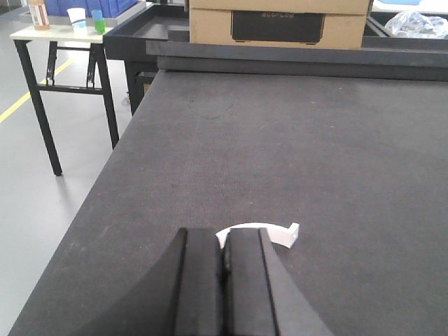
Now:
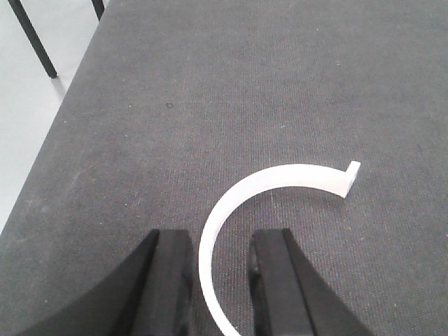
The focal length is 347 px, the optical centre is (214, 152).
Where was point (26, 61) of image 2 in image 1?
[36, 160]
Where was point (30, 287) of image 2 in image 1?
[71, 297]
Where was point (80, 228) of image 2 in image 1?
[107, 261]
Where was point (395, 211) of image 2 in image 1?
[322, 257]
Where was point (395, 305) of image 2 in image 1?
[317, 312]
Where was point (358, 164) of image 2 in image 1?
[297, 224]
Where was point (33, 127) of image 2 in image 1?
[33, 218]
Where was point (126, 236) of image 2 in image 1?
[140, 267]
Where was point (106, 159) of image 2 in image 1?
[127, 218]
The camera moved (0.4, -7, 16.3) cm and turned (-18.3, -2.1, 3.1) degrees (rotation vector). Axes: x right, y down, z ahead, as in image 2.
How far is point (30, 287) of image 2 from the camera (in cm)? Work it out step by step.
Same point in image 1: (71, 297)
Lens distortion: small
Corrected for the turn = (71, 297) rotated by (18.3, 2.1, -3.1) degrees = (100, 184)
Parallax in y = 184 - 287 = -103 px
Pixels from centre = 184 - 152 = 32 px
Depth = (focal length * move down - pixels from centre * move ahead) / parallax = (347 * (-7) - 32 * 16.3) / (-103) = (-2429 - 521.6) / (-103) = -2950.6 / (-103) = 28.6 cm
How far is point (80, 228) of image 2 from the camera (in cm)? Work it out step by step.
Same point in image 1: (107, 261)
Lens distortion: small
Corrected for the turn = (107, 261) rotated by (18.3, 2.1, -3.1) degrees = (128, 151)
Parallax in y = 151 - 228 = -77 px
Pixels from centre = 151 - 152 = -1 px
Depth = (focal length * move down - pixels from centre * move ahead) / parallax = (347 * (-7) - (-1) * 16.3) / (-77) = (-2429 - (-16.3)) / (-77) = -2412.7 / (-77) = 31.3 cm
